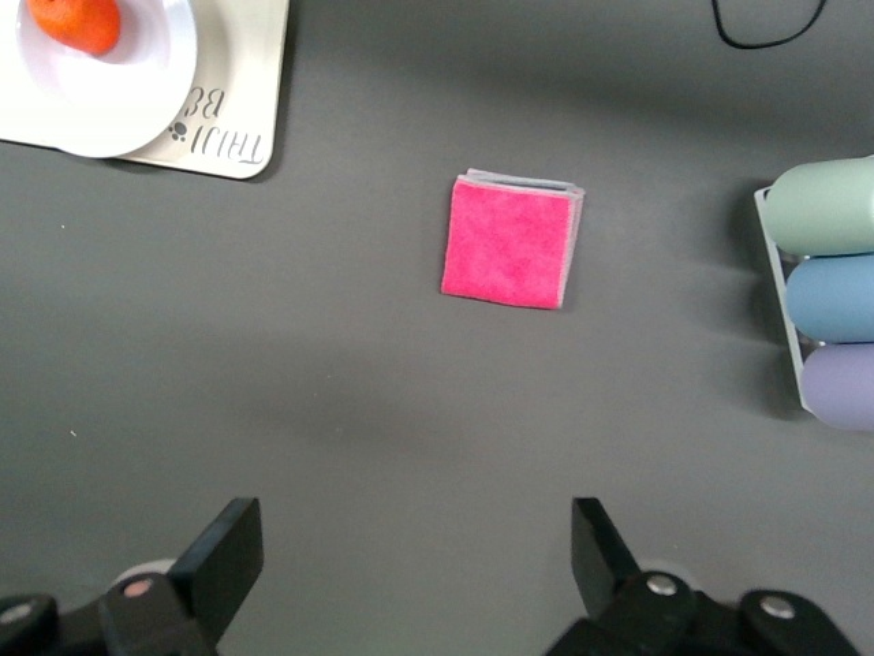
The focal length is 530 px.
- Pushing the orange near (86, 26) from its right side in the image, would it travel toward the middle or the edge of the photo?
Options: the middle | the edge
- the edge
- To put the orange near (86, 26) at the image centre by sliding the object itself, should it move left or right?
Options: right | left
- right
